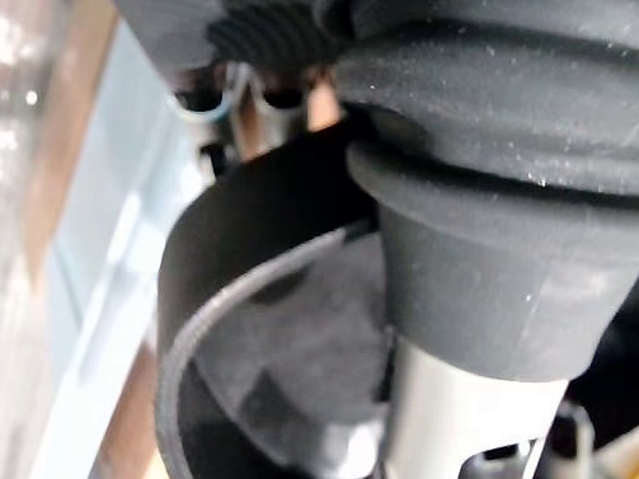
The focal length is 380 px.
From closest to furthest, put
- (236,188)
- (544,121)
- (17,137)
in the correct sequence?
(544,121), (236,188), (17,137)

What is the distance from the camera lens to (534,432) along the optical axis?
7.9cm

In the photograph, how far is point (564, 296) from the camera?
6.1cm

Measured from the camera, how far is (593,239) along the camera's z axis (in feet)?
0.180

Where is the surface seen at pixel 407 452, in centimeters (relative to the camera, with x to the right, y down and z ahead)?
(2.0, 4.9, 8.6)

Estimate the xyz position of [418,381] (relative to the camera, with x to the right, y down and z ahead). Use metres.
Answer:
(0.021, 0.030, 0.079)

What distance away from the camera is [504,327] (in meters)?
0.066

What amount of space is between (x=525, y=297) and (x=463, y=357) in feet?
0.055

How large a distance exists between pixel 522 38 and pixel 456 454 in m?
0.078

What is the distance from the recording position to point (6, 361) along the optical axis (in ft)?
2.283

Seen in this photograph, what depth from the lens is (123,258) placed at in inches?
7.51

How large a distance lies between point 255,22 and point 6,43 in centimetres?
59.2

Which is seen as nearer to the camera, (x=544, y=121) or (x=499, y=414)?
(x=544, y=121)

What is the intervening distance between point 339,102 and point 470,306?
0.138 ft

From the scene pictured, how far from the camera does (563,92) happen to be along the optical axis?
0.048 m

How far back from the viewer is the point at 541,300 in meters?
0.062

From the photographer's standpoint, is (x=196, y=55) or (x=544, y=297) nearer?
(x=544, y=297)

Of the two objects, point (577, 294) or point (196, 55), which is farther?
point (196, 55)

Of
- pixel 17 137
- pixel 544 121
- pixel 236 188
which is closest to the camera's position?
pixel 544 121

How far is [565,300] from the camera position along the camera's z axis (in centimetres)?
6.2

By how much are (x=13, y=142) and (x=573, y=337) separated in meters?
0.693

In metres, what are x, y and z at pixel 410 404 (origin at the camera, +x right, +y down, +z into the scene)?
(0.020, 0.036, 0.082)

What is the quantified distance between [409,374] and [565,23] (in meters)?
0.064
